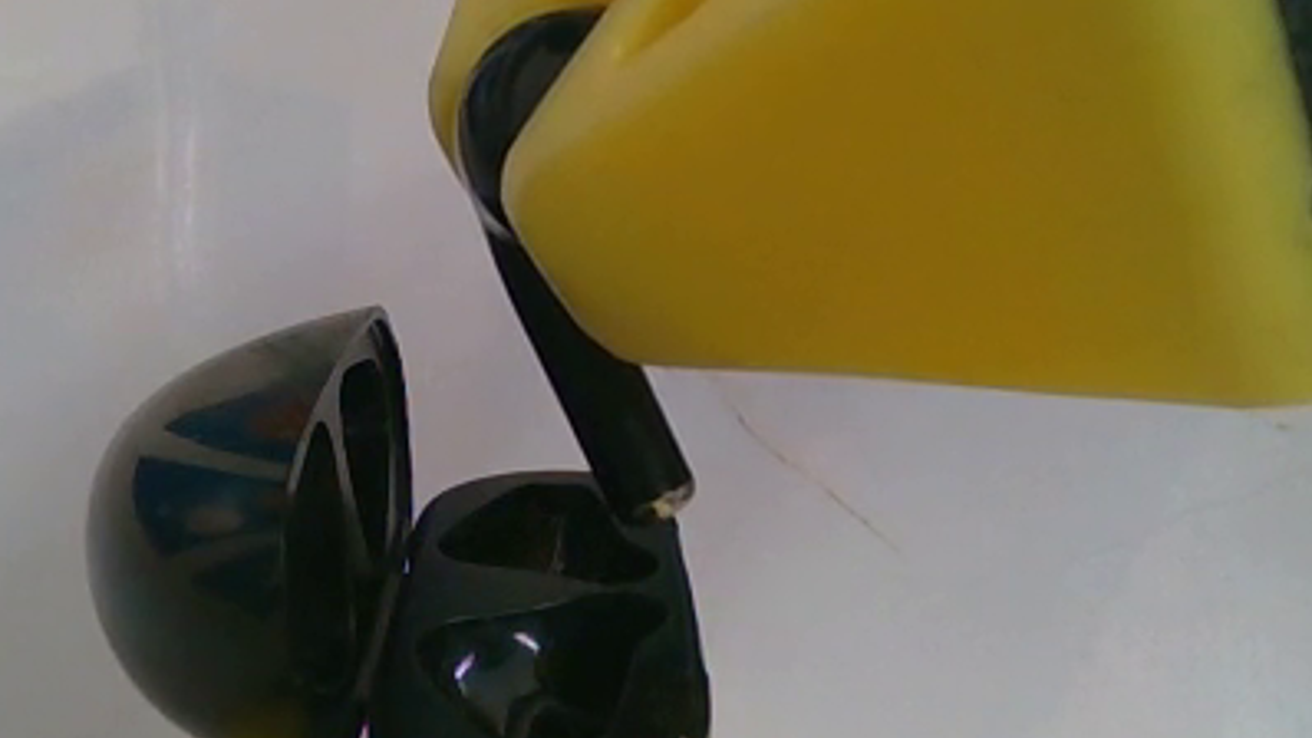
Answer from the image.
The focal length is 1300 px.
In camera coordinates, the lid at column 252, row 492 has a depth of 0.077 m.
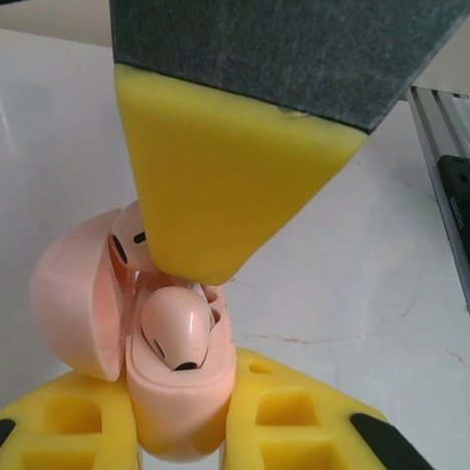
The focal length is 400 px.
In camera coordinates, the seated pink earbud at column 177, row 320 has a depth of 0.070 m.
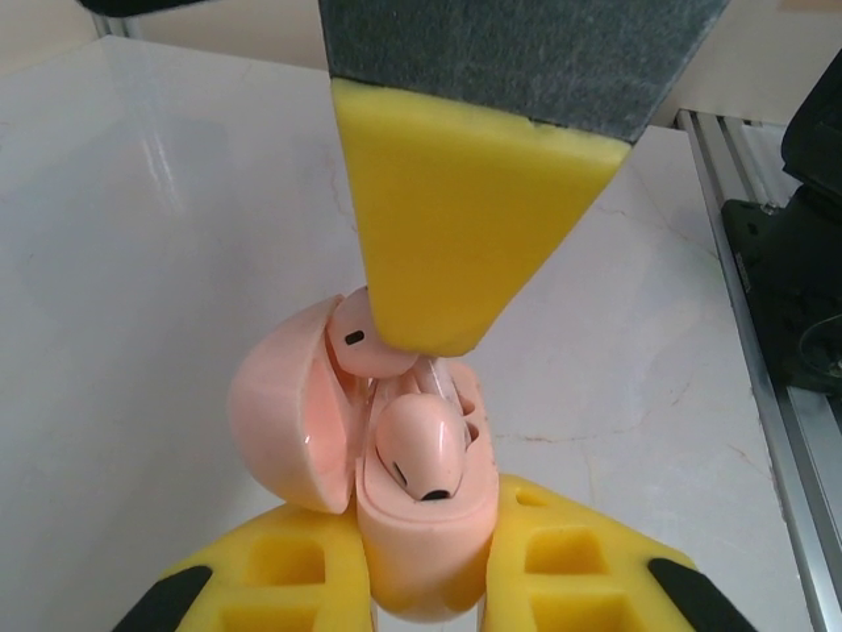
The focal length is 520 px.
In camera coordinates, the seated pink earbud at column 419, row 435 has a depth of 0.073 m.
